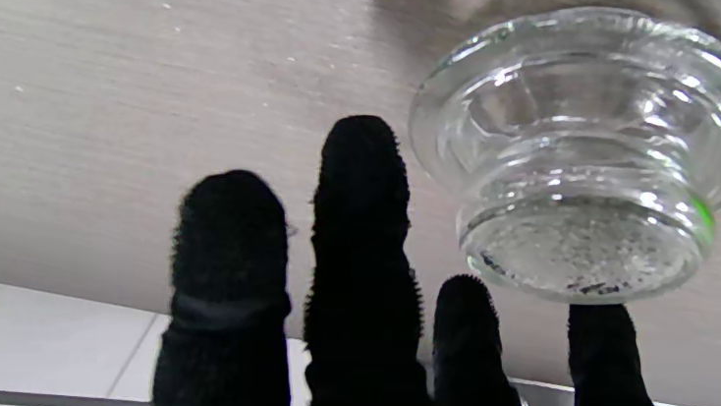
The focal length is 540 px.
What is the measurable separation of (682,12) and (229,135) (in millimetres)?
151

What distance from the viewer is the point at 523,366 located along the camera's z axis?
1.314 ft

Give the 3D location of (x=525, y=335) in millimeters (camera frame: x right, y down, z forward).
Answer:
(109, 88, 345)

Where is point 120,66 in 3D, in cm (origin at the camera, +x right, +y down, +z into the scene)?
(-7.3, -4.3, 18.2)

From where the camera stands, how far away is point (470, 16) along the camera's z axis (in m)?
0.126

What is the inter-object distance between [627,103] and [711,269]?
134 mm

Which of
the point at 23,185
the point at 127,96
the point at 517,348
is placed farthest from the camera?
the point at 517,348

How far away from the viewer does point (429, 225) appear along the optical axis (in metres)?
0.232

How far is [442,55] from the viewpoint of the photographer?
0.141m

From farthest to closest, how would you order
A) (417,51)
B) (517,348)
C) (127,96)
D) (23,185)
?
(517,348) > (23,185) > (127,96) > (417,51)

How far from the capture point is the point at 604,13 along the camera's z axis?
113 mm

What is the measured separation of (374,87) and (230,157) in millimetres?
80

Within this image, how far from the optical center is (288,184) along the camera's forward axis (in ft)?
0.741

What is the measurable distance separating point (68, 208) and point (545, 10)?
0.881ft

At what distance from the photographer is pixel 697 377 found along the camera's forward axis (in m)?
0.334

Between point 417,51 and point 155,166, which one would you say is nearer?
point 417,51

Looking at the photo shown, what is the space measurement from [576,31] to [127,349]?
0.454 metres

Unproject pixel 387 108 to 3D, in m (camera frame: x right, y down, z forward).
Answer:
(0.009, -0.029, 0.167)

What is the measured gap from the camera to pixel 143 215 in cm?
29.0

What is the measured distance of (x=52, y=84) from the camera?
0.660ft

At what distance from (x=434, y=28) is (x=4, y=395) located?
0.467 metres

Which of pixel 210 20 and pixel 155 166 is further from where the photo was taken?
pixel 155 166

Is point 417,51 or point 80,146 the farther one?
point 80,146
